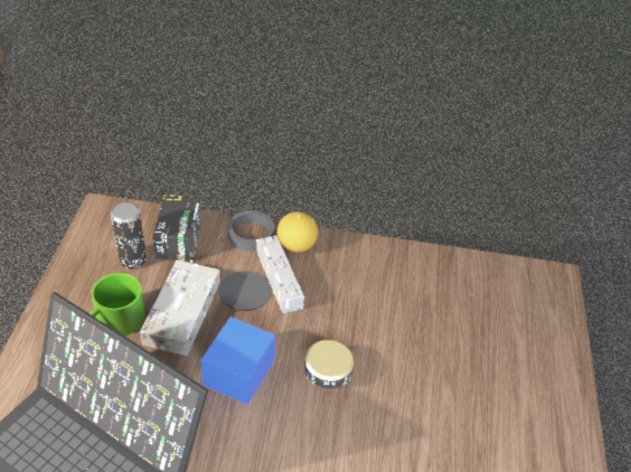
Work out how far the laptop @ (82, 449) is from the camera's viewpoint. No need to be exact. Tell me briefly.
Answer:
Maybe 1.1 m.
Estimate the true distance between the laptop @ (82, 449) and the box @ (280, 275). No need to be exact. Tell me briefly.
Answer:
Roughly 0.5 m.
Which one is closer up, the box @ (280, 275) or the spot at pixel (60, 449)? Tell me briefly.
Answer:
The spot at pixel (60, 449) is the nearer one.
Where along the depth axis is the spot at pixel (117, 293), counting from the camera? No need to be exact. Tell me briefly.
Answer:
It's 1.4 m away.
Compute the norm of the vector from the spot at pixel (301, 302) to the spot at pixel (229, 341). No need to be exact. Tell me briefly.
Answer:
Roughly 0.2 m in a straight line.
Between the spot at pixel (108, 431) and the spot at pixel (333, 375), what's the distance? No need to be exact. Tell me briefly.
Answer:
Straight line: 0.4 m.
